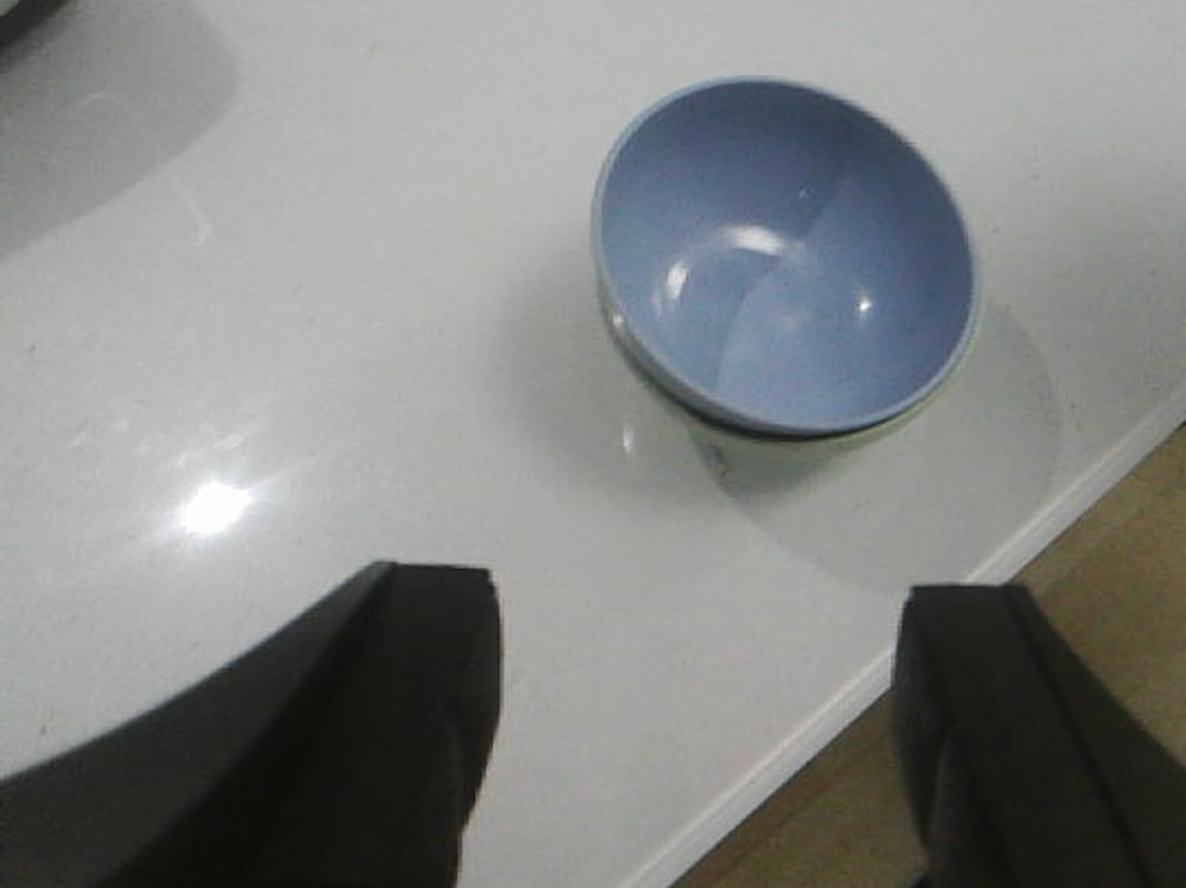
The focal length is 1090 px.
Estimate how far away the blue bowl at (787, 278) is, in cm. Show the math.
Physical size ≈ 13.0 cm
Edge pixels: (598, 258), (971, 258)
Size in pixels = 971 − 598 = 373 px
Distance from the camera = focal length × physical size ÷ size in pixels = 1090 × 13.0 ÷ 373 = 38.0 cm
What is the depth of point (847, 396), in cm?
39.0
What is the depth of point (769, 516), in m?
0.40
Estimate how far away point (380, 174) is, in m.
0.47
